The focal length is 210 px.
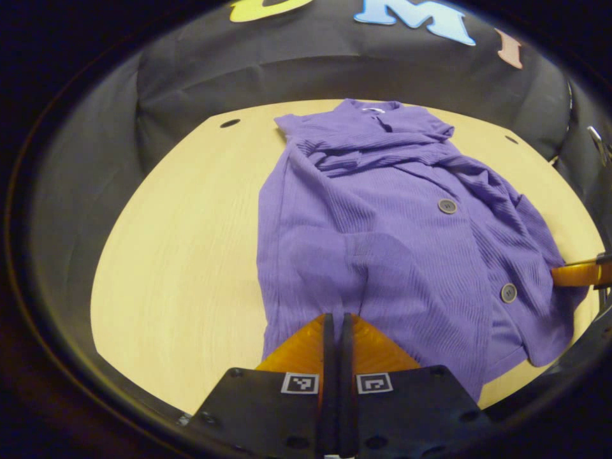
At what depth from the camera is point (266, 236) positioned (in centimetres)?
19.5

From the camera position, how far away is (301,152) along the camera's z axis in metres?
0.241

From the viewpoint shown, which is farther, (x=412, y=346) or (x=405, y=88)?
(x=405, y=88)

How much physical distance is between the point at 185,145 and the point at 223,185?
1.135ft

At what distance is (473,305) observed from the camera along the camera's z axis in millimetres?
117

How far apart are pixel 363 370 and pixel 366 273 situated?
8.9 centimetres

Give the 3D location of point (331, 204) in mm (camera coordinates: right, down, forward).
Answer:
(24, -27, 194)

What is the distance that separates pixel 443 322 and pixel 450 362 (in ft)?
0.132

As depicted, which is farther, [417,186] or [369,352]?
[417,186]

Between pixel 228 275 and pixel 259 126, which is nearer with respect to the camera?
pixel 228 275

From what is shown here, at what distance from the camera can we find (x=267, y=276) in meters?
0.169

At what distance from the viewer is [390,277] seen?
0.142 meters

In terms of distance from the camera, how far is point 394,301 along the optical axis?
0.135m

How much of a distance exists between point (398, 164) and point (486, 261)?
17.6 cm

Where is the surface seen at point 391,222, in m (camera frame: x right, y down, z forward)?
(0.083, -0.008, 0.185)

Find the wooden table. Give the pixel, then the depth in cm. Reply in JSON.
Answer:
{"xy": [178, 242], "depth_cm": 22.2}

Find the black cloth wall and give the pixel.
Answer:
(313, 64)

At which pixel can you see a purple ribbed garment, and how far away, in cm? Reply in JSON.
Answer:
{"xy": [389, 222], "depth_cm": 18.5}

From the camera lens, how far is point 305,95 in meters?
0.533

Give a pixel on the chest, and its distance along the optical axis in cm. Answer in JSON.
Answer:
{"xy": [377, 153], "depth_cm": 24.6}

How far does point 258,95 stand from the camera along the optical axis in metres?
0.548
